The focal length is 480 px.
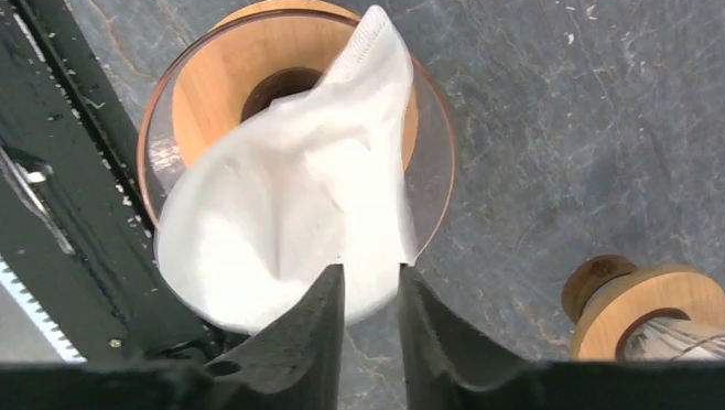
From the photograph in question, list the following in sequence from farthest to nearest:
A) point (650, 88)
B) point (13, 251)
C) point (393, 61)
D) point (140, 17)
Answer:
point (650, 88) → point (13, 251) → point (140, 17) → point (393, 61)

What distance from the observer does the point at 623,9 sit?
38.5 centimetres

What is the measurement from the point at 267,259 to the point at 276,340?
0.07 m

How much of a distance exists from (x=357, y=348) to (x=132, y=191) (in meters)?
0.26

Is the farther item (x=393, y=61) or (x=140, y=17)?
(x=140, y=17)

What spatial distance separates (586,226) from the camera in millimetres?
465

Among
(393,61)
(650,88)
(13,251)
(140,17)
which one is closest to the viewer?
(393,61)

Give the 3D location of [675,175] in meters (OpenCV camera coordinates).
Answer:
(0.310, -0.029, 0.457)

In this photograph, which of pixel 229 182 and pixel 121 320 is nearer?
pixel 229 182

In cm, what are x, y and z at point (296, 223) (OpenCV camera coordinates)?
(-2.2, 0.6, 15.8)

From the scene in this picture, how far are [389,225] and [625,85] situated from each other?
0.35 m

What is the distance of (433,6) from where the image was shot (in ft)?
1.19

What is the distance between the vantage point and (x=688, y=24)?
39.8cm

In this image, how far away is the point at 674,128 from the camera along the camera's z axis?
43.6 centimetres

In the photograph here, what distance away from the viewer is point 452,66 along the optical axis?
0.38 meters

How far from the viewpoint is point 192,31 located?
0.35m

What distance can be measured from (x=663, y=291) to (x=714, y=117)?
0.729ft

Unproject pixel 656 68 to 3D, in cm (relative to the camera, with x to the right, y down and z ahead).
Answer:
(25.8, -12.0, 40.9)

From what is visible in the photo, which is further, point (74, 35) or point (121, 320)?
point (121, 320)

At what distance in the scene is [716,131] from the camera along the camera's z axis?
444mm

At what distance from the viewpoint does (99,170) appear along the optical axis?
14.80 inches

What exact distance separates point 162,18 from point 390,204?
0.886ft
